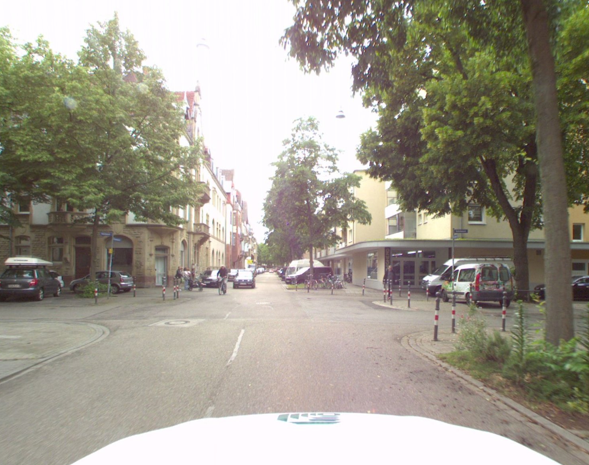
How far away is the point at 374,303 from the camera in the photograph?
16316mm

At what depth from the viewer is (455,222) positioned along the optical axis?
1029 inches

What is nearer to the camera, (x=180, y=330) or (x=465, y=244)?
(x=180, y=330)

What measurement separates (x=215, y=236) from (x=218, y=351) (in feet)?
141

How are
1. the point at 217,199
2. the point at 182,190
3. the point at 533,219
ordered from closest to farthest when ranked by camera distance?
1. the point at 182,190
2. the point at 533,219
3. the point at 217,199

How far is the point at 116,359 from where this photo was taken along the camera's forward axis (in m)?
6.43

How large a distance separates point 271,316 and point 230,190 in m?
56.5

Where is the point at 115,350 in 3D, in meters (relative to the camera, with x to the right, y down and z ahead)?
(-3.33, 2.17, 7.14)

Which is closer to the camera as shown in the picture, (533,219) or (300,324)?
(300,324)

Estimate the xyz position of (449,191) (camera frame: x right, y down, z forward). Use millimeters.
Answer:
(6179, -1583, 15498)

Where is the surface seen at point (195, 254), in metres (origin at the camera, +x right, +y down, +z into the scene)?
(-9.04, 2.05, 35.66)

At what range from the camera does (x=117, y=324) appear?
10.6 m

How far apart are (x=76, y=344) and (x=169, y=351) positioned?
2361 millimetres

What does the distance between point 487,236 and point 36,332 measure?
25.8 metres

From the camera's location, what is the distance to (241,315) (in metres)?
12.2

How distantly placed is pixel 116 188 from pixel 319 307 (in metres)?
14.8

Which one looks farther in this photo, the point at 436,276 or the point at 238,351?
the point at 436,276

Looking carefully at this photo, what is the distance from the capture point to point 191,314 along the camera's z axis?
1234 cm

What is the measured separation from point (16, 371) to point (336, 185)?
25.5 m

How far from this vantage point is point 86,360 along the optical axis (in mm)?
6402

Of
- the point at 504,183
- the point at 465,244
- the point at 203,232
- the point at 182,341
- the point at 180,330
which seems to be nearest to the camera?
the point at 182,341

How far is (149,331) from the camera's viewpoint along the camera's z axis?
9439 mm

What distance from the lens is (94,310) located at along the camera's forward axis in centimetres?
1384
